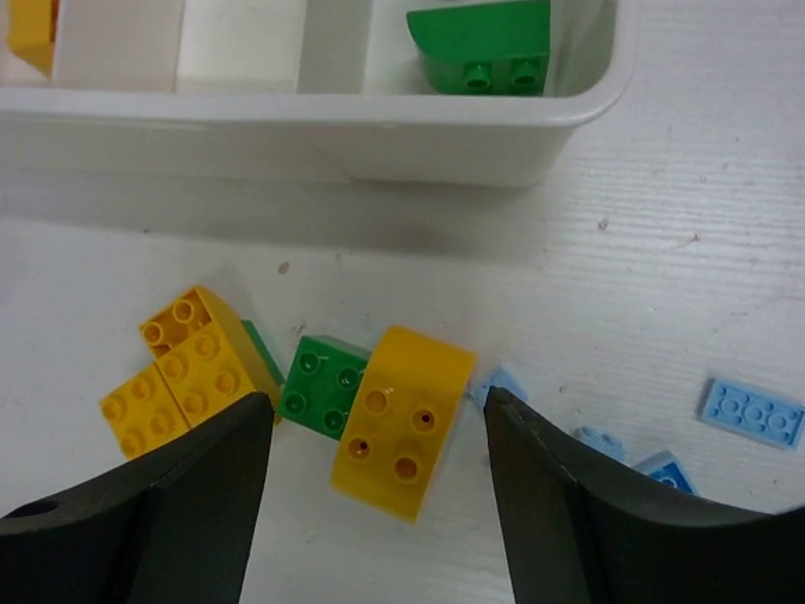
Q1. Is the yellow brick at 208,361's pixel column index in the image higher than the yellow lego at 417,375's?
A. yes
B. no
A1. B. no

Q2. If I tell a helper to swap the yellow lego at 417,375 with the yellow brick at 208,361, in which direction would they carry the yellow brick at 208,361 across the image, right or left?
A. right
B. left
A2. A. right

